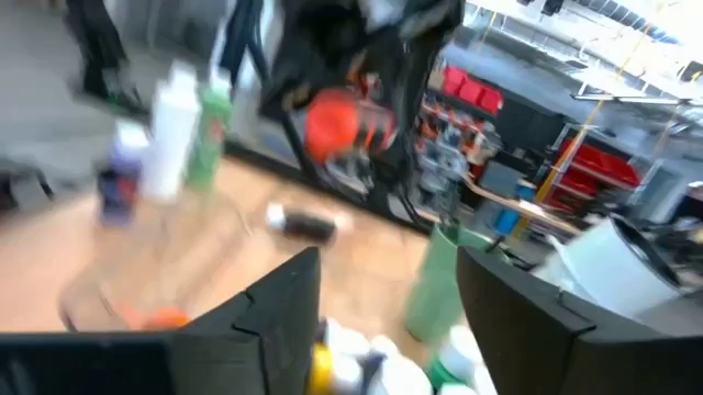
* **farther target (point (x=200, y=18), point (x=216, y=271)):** point (x=200, y=18)
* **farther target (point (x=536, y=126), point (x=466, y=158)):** point (x=536, y=126)
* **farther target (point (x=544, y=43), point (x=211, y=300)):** point (x=544, y=43)
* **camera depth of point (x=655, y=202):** 388 cm
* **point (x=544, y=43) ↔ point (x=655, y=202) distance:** 213 cm
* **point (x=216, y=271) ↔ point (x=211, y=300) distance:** 5 cm
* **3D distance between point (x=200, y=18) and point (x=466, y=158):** 392 cm
